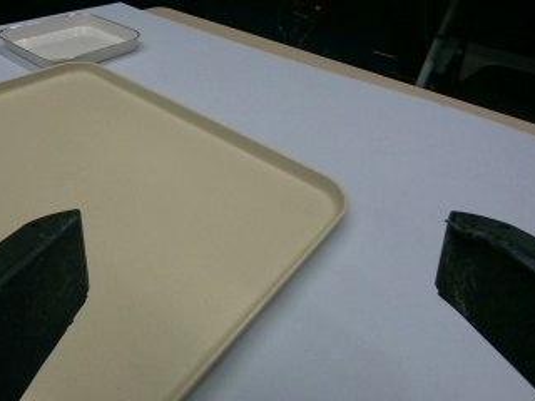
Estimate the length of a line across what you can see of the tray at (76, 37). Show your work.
True size ≈ 17.6 cm
Opposite edges: (5, 45), (138, 32)
Size in pixels = √((138 - 5)² + (45 - 32)²) = 134 px
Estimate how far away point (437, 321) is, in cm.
21.8
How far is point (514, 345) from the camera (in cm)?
6.9
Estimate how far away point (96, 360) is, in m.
0.190
